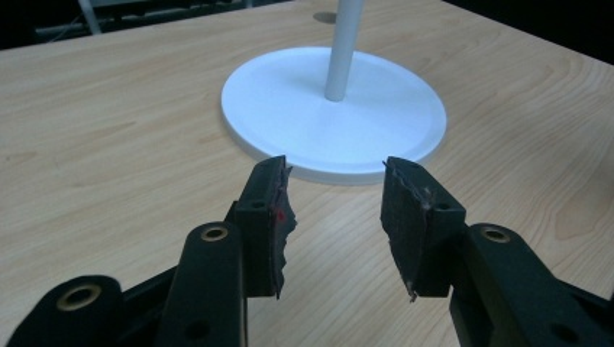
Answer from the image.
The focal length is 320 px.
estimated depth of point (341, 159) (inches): 10
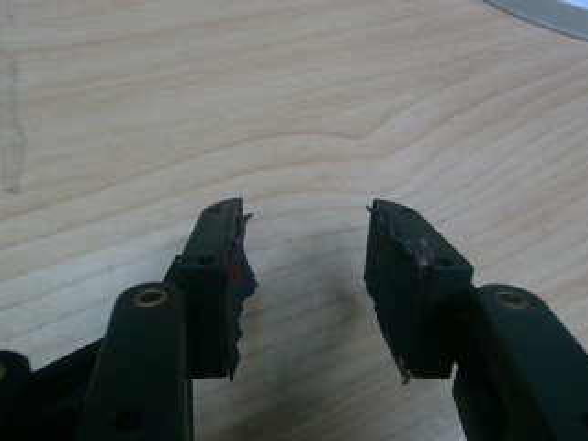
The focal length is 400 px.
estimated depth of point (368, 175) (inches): 6
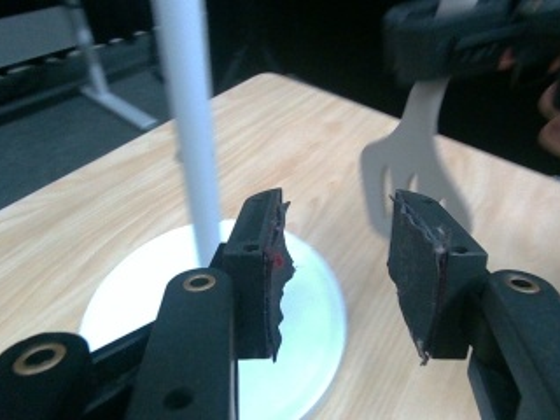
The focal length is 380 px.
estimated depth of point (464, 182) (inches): 18
